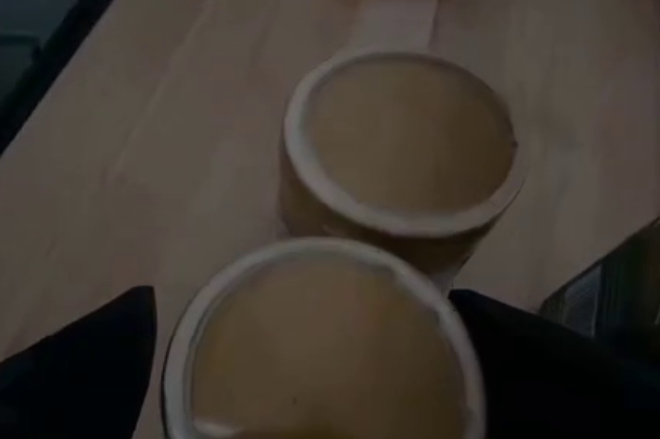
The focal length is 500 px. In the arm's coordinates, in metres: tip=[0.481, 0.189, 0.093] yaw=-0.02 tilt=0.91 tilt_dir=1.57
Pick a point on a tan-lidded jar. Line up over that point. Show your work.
Tan-lidded jar: at (324, 400)
Going straight down, the gripper lands at: (310, 306)
Gap right in the image ~ 0.000 m
Gap up in the image ~ -0.023 m
Image right, in the arm's axes = (cos(yaw), sin(yaw)) = (cos(-0.02), sin(-0.02)) = (1.000, -0.020)
Image up, in the arm's axes = (-sin(yaw), cos(yaw)) = (0.020, 1.000)
Move = gap right * image right + gap up * image up = 0.000 * (1.000, -0.020) + (-0.023) * (0.020, 1.000) = (0.000, -0.023) m
New position = tip + move = (0.481, 0.189) + (0.000, -0.023) = (0.481, 0.166) m
Length of the move = sqrt(0.000**2 + (-0.023)**2) = 0.023 m
Lined up before moving (within 0.02 m)? 0.023 >= 0.02, so no
